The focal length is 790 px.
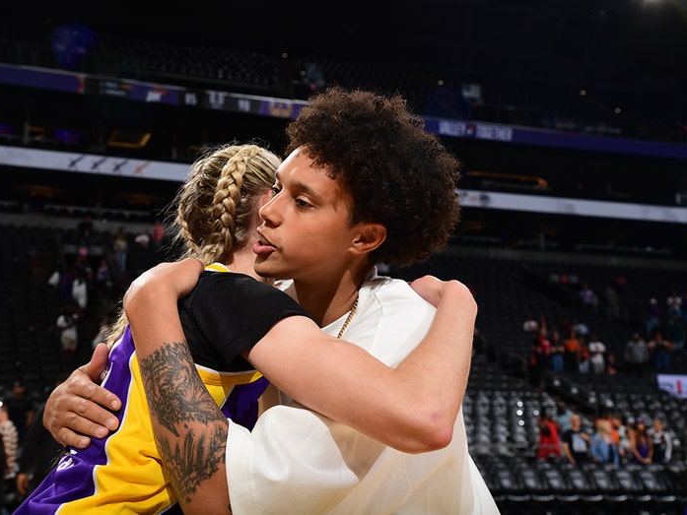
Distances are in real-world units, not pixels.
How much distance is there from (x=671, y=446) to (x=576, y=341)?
454cm

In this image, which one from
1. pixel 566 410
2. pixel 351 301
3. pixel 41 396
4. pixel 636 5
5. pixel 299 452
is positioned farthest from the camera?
pixel 636 5

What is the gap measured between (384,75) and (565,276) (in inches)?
325

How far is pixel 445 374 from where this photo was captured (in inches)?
56.6

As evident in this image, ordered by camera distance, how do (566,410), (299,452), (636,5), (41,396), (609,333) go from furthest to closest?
(636,5)
(609,333)
(566,410)
(41,396)
(299,452)

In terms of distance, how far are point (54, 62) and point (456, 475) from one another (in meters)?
19.8

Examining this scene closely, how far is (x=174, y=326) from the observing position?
60.0 inches

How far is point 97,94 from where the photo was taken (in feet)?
62.9

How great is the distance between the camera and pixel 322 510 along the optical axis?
1.50 m

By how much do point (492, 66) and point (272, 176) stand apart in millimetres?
25562

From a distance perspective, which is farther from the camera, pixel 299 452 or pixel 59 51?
pixel 59 51

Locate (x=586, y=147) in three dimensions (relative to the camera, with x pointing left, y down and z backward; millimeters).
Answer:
(-7210, -3274, -23627)

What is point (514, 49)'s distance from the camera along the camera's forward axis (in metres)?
26.1

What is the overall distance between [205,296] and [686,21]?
25461 millimetres

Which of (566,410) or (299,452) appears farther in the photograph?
(566,410)

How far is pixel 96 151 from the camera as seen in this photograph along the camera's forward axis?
67.0ft

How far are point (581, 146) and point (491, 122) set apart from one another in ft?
9.55

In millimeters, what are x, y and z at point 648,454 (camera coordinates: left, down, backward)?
(-4109, 2663, -10794)

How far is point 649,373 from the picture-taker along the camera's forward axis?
672 inches

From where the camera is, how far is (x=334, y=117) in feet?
5.86

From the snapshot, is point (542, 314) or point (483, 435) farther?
point (542, 314)

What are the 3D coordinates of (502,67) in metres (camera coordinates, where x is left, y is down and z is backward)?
(-5.26, -6.32, -26.35)

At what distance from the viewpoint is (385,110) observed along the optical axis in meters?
1.83
